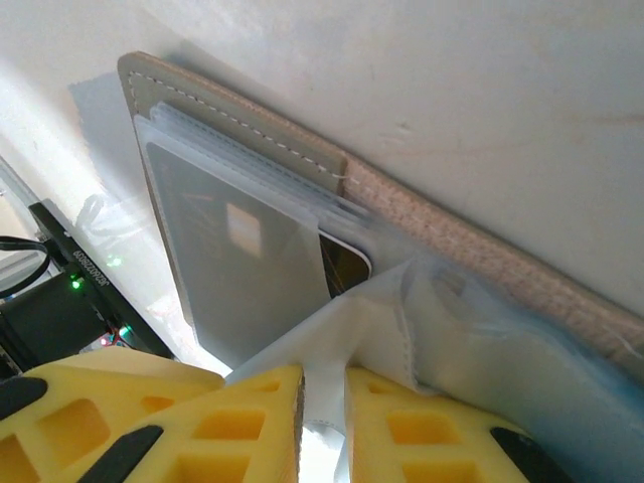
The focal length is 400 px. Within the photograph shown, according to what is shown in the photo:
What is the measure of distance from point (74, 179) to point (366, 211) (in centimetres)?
21.1

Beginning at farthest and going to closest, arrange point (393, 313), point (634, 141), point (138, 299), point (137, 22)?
point (138, 299) → point (137, 22) → point (393, 313) → point (634, 141)

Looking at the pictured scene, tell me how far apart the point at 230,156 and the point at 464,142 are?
41 mm

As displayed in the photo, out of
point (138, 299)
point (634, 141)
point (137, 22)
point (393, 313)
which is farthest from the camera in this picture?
point (138, 299)

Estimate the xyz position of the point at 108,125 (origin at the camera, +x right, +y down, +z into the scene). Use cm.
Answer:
(-7.3, -4.0, 13.6)

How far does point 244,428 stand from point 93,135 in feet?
0.441

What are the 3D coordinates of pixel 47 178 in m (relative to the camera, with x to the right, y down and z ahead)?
(-0.192, -0.044, 0.276)

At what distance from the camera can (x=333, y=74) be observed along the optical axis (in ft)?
0.192

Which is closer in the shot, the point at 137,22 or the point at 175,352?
the point at 137,22

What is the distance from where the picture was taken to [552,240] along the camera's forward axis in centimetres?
4.8

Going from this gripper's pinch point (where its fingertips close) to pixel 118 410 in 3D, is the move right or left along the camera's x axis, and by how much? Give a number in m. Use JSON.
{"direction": "left", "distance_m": 0.044}

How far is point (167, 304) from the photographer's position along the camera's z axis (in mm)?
213

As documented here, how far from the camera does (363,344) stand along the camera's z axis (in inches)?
2.97

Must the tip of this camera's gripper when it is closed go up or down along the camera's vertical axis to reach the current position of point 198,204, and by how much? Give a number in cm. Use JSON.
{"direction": "up", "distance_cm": 4.2}

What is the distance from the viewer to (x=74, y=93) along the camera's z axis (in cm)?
14.3

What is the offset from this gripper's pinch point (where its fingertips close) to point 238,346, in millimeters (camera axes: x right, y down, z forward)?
(-26, -2, 24)

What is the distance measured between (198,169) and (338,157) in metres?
0.031

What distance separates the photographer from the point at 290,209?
67 millimetres

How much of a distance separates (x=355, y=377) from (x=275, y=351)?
0.060 ft

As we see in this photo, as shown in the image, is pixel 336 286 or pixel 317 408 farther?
pixel 317 408

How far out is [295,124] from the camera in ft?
0.219

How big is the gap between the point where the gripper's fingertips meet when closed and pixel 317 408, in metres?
0.008

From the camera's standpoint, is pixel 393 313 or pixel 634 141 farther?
pixel 393 313

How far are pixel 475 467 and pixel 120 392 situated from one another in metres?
0.071

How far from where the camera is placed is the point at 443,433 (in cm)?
6.7

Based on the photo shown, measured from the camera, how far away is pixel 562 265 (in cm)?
4.9

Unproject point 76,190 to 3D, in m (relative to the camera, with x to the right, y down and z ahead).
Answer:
(-0.142, -0.030, 0.229)
